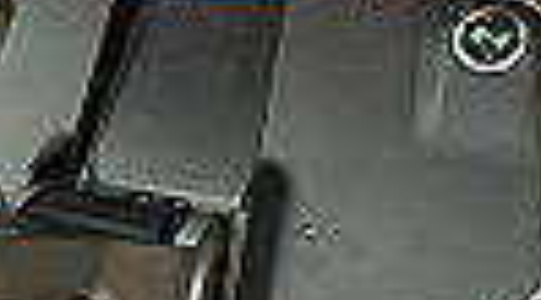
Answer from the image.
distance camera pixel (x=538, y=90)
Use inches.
Approx. 16.0 in.
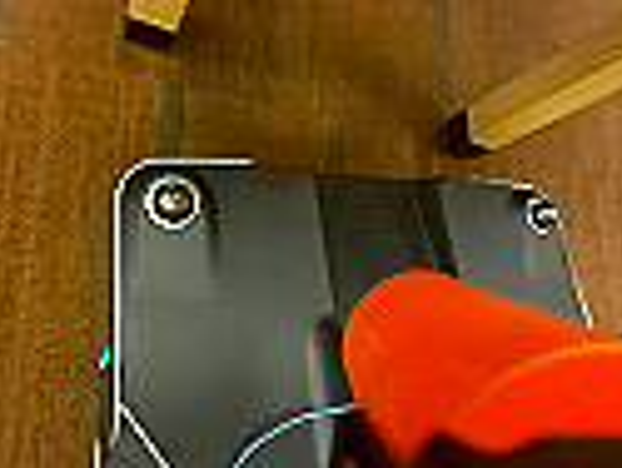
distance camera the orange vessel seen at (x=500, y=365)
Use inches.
Approx. 3.9 in.
